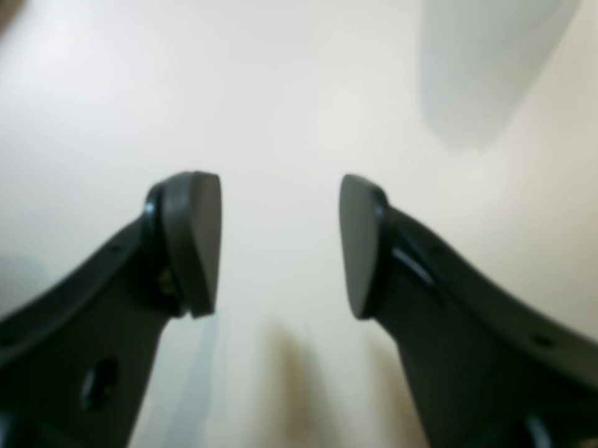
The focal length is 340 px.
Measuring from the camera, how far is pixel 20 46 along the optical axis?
0.14 meters

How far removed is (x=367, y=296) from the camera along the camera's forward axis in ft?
0.29

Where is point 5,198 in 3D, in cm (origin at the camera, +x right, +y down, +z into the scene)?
(-12.7, -1.1, 14.0)

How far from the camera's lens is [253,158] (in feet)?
0.60

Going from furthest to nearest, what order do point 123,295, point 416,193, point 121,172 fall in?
point 416,193 > point 121,172 > point 123,295

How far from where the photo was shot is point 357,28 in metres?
0.21

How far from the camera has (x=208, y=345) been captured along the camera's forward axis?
0.546 feet

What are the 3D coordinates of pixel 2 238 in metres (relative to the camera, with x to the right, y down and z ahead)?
(-0.127, 0.006, 0.138)

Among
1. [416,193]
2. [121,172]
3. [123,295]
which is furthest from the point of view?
[416,193]

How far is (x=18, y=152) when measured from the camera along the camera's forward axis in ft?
0.47

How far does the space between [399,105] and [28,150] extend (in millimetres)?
201

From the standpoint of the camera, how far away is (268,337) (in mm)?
178

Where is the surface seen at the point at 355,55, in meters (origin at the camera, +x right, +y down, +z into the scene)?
(0.034, -0.102, 0.209)

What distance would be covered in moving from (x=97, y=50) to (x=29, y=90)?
35 millimetres

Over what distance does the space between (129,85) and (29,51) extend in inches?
1.71

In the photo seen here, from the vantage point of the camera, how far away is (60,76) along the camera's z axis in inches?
5.91

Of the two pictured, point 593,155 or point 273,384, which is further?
point 593,155

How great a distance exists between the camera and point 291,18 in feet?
0.64

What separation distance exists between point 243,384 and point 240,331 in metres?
0.03

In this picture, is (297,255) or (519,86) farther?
(519,86)

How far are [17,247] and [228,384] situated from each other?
0.12 metres

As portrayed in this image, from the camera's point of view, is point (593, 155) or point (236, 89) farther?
point (593, 155)

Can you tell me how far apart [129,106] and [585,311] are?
0.34 m
